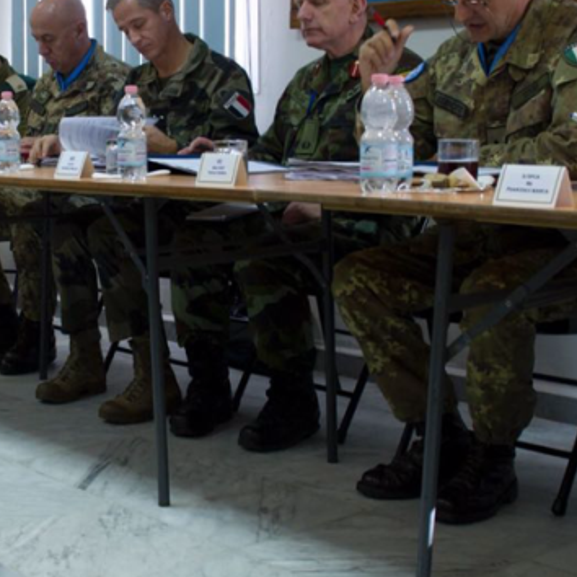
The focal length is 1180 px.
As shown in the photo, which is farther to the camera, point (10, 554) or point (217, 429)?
point (217, 429)

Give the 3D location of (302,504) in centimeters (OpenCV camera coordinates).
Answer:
(3, 43, 240)

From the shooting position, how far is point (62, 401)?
3.36 metres

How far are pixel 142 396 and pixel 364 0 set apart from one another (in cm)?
116

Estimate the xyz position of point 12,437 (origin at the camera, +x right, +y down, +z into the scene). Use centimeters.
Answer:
(-67, 36, 299)

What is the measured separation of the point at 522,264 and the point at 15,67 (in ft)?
12.1

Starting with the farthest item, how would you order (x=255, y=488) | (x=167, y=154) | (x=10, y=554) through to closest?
(x=167, y=154) → (x=255, y=488) → (x=10, y=554)

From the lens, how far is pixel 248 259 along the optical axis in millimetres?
2775

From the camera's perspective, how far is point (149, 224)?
2.36 m

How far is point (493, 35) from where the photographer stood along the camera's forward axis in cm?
240

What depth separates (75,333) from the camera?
135 inches

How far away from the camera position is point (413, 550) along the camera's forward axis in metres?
2.12

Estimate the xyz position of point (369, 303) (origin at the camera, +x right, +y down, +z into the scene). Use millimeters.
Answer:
(160, 31, 2338)

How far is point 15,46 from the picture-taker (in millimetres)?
5342

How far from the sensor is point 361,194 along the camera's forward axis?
6.10ft

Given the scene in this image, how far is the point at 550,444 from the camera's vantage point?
286 centimetres

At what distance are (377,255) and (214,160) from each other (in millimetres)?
389

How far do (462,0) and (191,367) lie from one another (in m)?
1.24

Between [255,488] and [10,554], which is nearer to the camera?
[10,554]

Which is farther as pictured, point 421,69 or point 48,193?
point 48,193

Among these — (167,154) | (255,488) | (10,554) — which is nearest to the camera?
(10,554)

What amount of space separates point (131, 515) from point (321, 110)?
1132mm

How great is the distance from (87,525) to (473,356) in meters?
0.80
